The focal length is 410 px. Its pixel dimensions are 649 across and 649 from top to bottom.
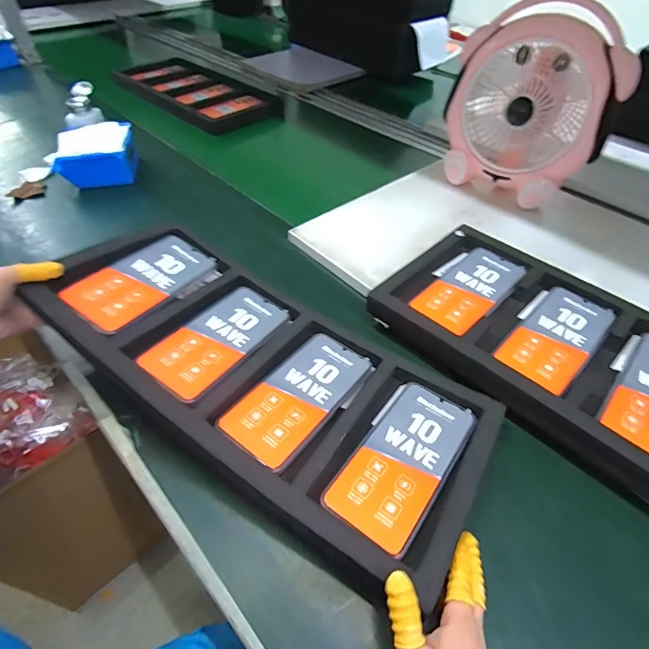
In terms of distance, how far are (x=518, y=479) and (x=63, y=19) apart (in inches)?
84.33

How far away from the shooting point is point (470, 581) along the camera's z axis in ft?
1.024

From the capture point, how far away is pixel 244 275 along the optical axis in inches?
21.05

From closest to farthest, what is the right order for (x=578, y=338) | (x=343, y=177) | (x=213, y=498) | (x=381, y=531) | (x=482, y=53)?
(x=381, y=531)
(x=213, y=498)
(x=578, y=338)
(x=482, y=53)
(x=343, y=177)

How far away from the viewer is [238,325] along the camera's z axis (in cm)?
47.7

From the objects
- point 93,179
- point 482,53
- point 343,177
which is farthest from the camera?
point 343,177

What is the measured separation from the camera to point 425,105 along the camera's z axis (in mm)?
1246

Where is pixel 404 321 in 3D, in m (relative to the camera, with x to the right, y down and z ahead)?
(0.095, -0.003, 0.487)

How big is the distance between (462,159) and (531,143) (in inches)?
5.37

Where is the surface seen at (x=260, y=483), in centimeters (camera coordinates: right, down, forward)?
(-5.4, 13.3, 34.4)

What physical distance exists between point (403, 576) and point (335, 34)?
1.701 meters

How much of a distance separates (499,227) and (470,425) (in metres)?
0.410

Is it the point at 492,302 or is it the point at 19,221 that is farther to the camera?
the point at 19,221

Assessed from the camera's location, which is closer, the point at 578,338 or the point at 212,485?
the point at 212,485

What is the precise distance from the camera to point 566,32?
573 millimetres

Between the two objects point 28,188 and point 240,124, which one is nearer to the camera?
point 28,188

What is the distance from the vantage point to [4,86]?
1129 millimetres

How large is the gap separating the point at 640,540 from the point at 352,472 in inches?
10.50

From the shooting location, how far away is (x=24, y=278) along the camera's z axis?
40.9 centimetres

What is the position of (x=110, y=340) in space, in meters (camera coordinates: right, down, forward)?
(-0.214, 0.016, 0.410)

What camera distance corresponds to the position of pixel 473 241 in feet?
1.982

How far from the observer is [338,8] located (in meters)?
1.393

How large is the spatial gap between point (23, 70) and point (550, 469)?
1602 mm
